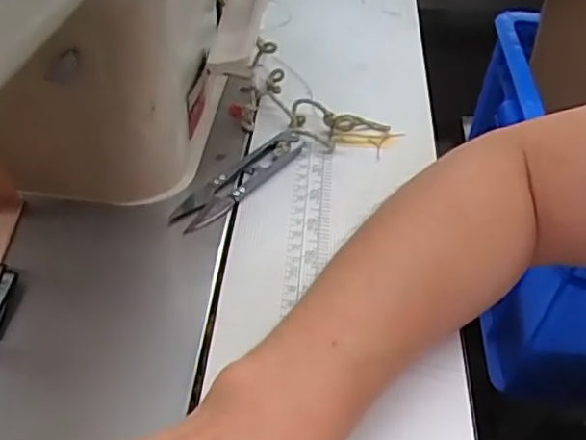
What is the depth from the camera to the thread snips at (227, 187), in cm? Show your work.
Edge pixels: (169, 224), (301, 133)
Actual size across the line of sight ≈ 9.5 cm
Size in the image = √((301 − 169)² + (224 − 133)²) = 160 px
Focal length ≈ 630 px
Distance from the camera = focal length × actual size / size in the image = 630 × 9.5 / 160 = 37.4 cm
